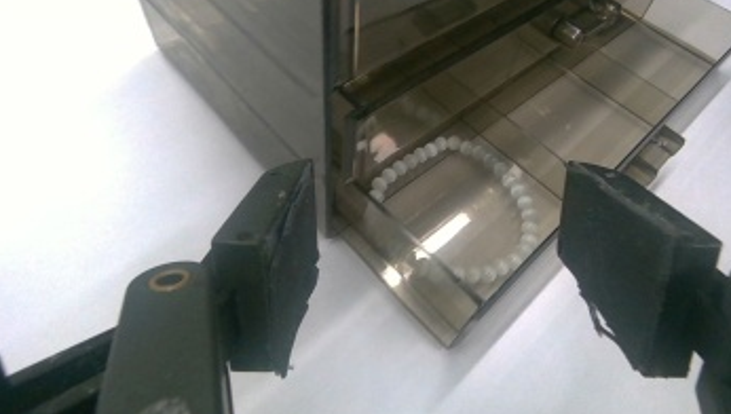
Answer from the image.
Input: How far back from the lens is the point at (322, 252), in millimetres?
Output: Roughly 170 mm.
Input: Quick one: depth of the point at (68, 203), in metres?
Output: Roughly 0.177 m.
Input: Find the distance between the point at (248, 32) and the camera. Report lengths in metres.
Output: Roughly 0.127 m.
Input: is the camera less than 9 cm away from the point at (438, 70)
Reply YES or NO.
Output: NO.
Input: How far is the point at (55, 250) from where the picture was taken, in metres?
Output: Roughly 0.167 m.
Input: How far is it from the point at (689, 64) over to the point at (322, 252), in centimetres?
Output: Roughly 22.7 cm.
